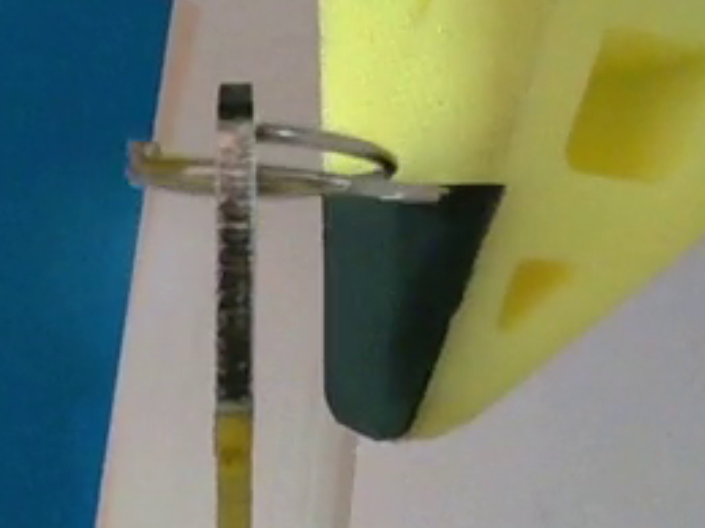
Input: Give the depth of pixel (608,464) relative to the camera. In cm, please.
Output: 36.6 cm.
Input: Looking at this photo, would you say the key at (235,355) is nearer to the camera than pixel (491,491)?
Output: Yes.
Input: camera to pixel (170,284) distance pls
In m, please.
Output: 0.568 m.
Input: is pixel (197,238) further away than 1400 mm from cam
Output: No.
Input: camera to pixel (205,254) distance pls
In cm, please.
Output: 57.6 cm.
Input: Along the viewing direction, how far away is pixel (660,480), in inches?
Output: 13.5 in.
